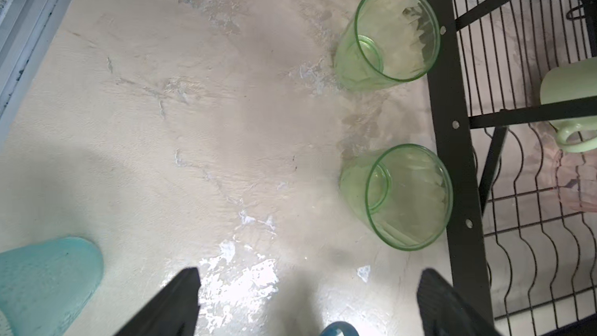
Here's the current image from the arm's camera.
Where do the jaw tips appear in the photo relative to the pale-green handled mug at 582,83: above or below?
below

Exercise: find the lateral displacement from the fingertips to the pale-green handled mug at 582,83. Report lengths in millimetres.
right 319 mm

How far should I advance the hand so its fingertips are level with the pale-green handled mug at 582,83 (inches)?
around 9.4 in

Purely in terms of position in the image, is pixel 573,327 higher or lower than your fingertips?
lower

